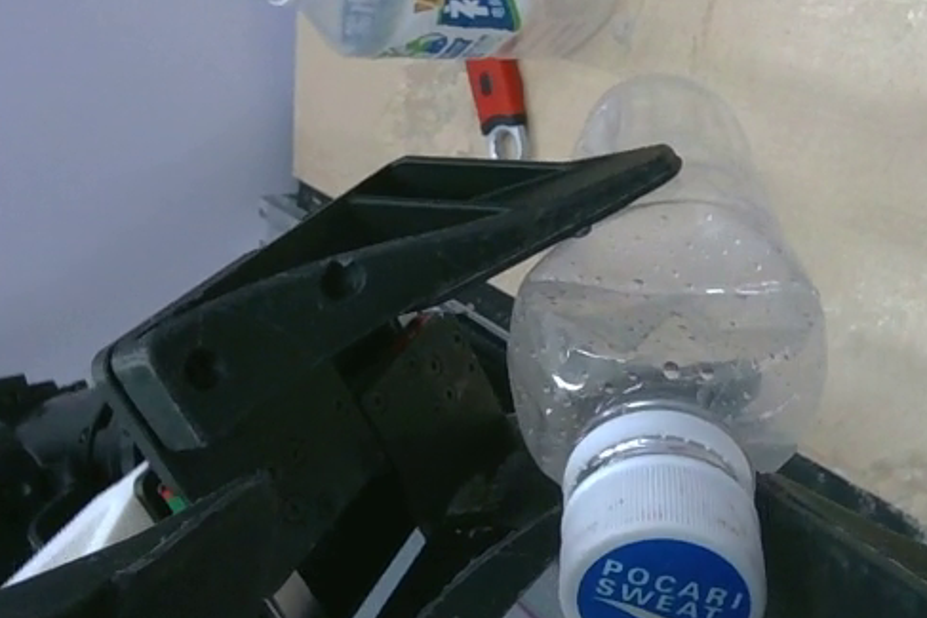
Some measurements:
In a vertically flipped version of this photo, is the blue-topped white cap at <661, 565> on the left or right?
right

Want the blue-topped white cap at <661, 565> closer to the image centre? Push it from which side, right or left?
right

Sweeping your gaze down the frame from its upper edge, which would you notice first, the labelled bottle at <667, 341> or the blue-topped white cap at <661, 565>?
the labelled bottle

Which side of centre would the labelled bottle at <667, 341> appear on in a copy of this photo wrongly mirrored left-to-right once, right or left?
left

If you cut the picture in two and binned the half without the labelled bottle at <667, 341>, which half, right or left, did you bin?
left

